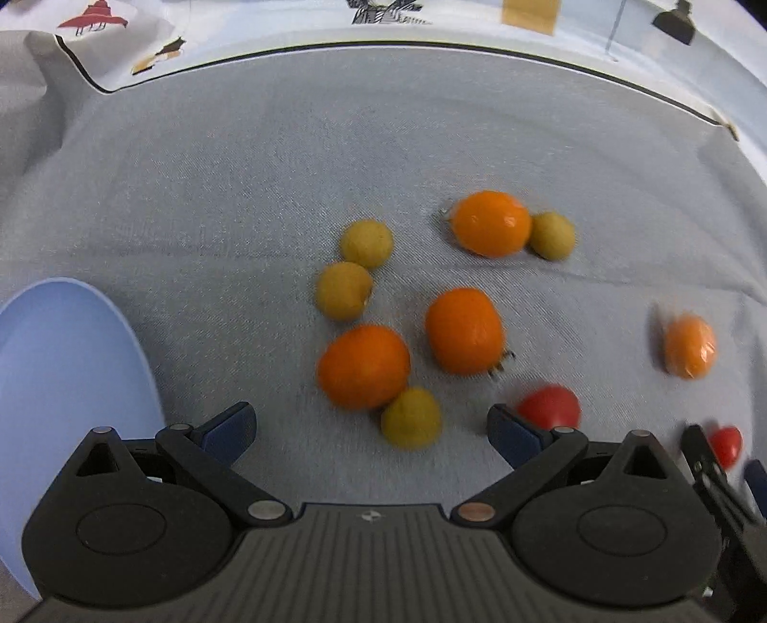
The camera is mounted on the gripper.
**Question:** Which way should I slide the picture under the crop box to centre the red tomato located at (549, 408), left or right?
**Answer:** left

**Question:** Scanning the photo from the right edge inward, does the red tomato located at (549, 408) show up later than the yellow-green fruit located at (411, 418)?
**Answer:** no

